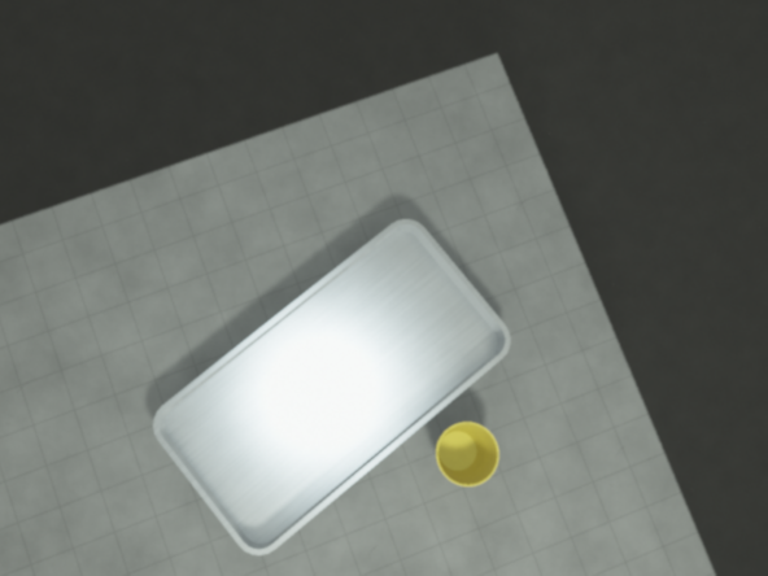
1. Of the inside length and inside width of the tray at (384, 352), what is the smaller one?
roughly 15.6cm
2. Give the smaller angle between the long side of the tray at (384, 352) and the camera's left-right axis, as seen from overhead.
roughly 39°
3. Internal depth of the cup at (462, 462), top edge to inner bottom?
roughly 5.4cm
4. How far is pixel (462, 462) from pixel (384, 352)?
roughly 13.0cm
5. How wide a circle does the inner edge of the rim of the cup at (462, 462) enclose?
roughly 5.4cm
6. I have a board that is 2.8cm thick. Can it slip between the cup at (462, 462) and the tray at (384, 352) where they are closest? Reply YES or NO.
NO
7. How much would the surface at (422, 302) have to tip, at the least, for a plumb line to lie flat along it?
roughly 90°
